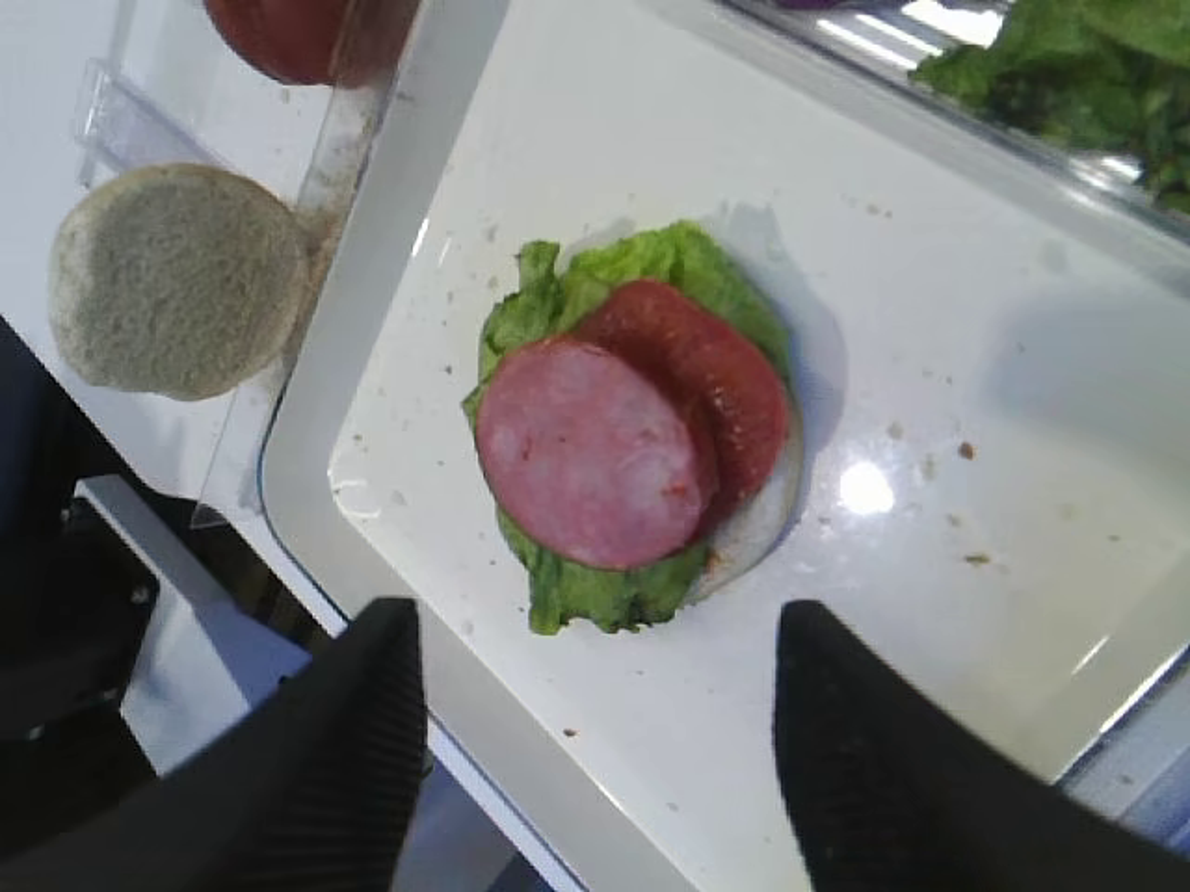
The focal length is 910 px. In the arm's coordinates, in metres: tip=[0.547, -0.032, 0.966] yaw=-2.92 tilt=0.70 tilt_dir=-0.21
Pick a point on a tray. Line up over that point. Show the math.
Tray: at (990, 316)
Going straight down, the gripper lands at: (922, 507)
Gap right in the picture ≈ 0.014 m
Gap up in the picture ≈ 0.047 m
Picture right, in the arm's axes = (cos(yaw), sin(yaw)) = (cos(-2.92), sin(-2.92)) = (-0.976, -0.220)
Picture up, in the arm's axes = (-sin(yaw), cos(yaw)) = (0.220, -0.976)
Move = gap right * picture right + gap up * picture up = 0.014 * (-0.976, -0.220) + 0.047 * (0.220, -0.976) = (-0.003, -0.049) m
Target = tip + move = (0.547, -0.032) + (-0.003, -0.049) = (0.544, -0.081) m
Length of the move = sqrt((-0.003)^2 + (-0.049)^2) = 0.049 m
Already lined up (within 0.02 m)? 0.049 >= 0.02, so no
